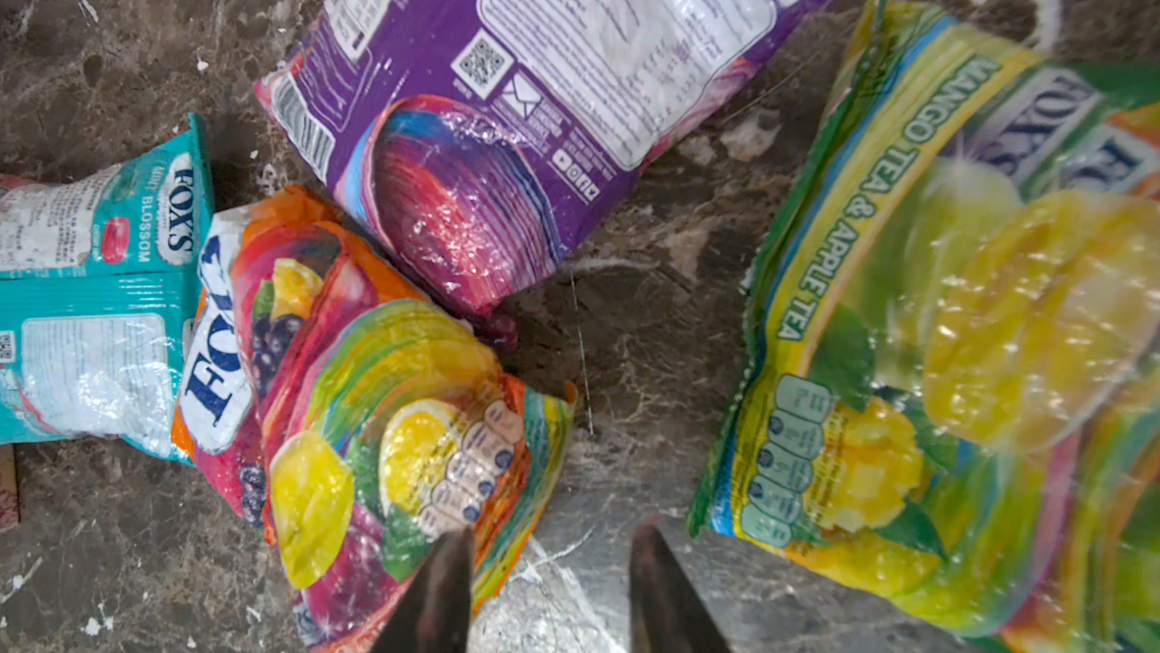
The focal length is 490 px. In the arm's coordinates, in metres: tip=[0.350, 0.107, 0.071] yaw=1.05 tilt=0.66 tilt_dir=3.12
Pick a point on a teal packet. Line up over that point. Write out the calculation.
Teal packet: pixel (60, 281)
Where the gripper would land: (619, 473)
Error right in the image ≈ -0.217 m
Error up in the image ≈ 0.057 m
Image right, in the arm's axes = (cos(yaw), sin(yaw)) = (cos(1.05), sin(1.05)) = (0.498, 0.867)
Image up, in the arm's axes = (-sin(yaw), cos(yaw)) = (-0.867, 0.498)
Move = error right × image right + error up × image up = -0.217 × (0.498, 0.867) + 0.057 × (-0.867, 0.498) = (-0.157, -0.160) m
Goal = tip + move = (0.350, 0.107) + (-0.157, -0.160) = (0.193, -0.053) m
Length of the move = √((-0.157)² + (-0.160)²) = 0.224 m
Lined up to begin with (within 0.02 m)? 0.224 ≥ 0.02, so no
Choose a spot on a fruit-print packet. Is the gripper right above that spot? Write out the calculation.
Fruit-print packet: pixel (985, 445)
Where the gripper would land: (619, 473)
Error right in the image ≈ 0.083 m
Error up in the image ≈ 0.019 m
Image right, in the arm's axes = (cos(yaw), sin(yaw)) = (cos(1.05), sin(1.05)) = (0.498, 0.867)
Image up, in the arm's axes = (-sin(yaw), cos(yaw)) = (-0.867, 0.498)
Move = error right × image right + error up × image up = 0.083 × (0.498, 0.867) + 0.019 × (-0.867, 0.498) = (0.025, 0.081) m
Goal = tip + move = (0.350, 0.107) + (0.025, 0.081) = (0.375, 0.188) m
Length of the move = √(0.025² + 0.081²) = 0.085 m
Lined up (within 0.02 m)? 0.085 ≥ 0.02, so no
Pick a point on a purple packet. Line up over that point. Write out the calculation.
Purple packet: pixel (532, 37)
Where the gripper would land: (619, 473)
Error right in the image ≈ -0.012 m
Error up in the image ≈ 0.111 m
Image right, in the arm's axes = (cos(yaw), sin(yaw)) = (cos(1.05), sin(1.05)) = (0.498, 0.867)
Image up, in the arm's axes = (-sin(yaw), cos(yaw)) = (-0.867, 0.498)
Move = error right × image right + error up × image up = -0.012 × (0.498, 0.867) + 0.111 × (-0.867, 0.498) = (-0.102, 0.045) m
Goal = tip + move = (0.350, 0.107) + (-0.102, 0.045) = (0.248, 0.152) m
Length of the move = √((-0.102)² + 0.045²) = 0.111 m
Lined up to begin with (within 0.02 m)? 0.111 ≥ 0.02, so no
